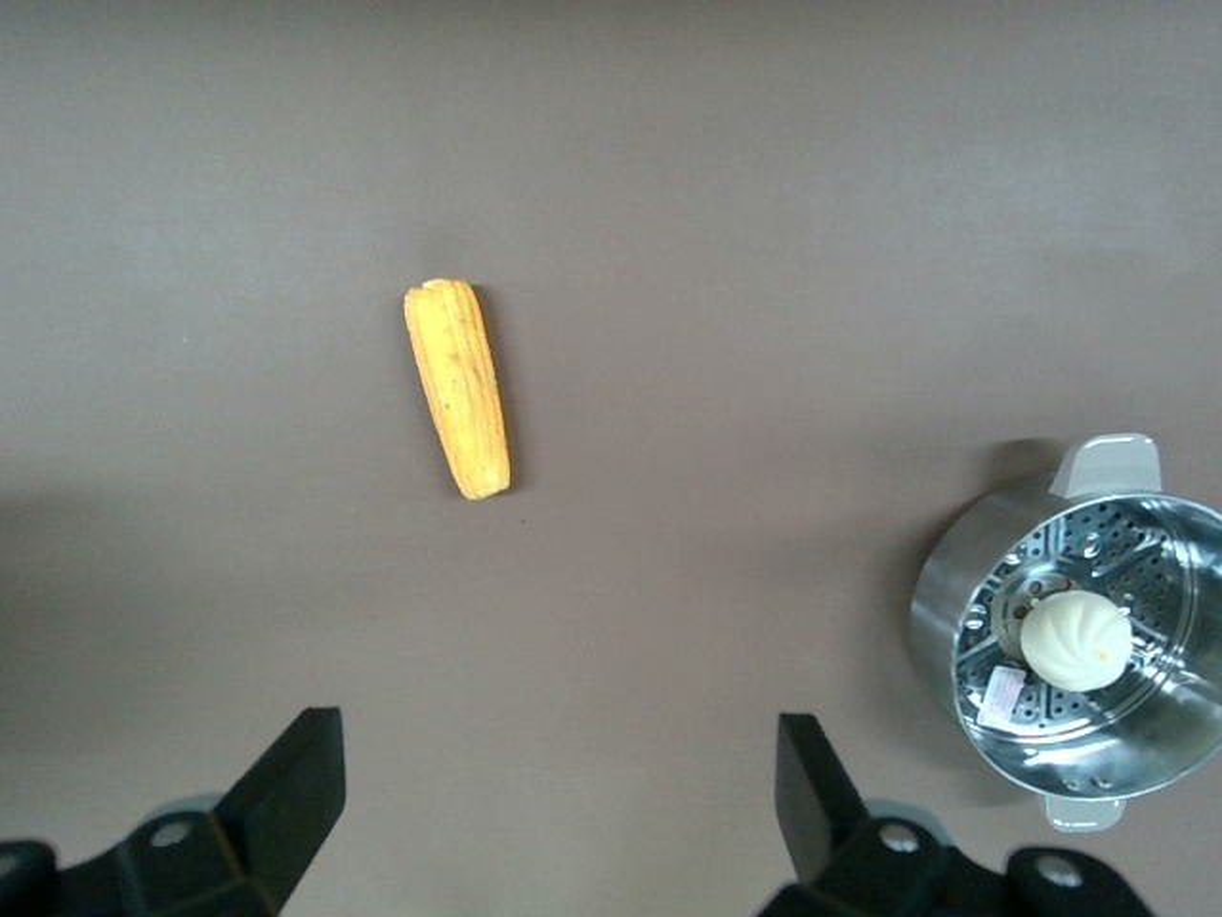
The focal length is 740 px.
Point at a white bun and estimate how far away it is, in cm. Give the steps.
Position in the image: (1077, 637)
Edges: (1074, 591), (1074, 692)
Span in the image = 692 − 591 = 101 px
Physical span ≈ 7.6 cm
Depth = focal length × physical span ÷ span in the image = 740 × 7.6 ÷ 101 = 55.7 cm
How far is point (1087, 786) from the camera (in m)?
0.564
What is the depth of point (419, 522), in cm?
57.2
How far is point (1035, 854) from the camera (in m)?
0.100
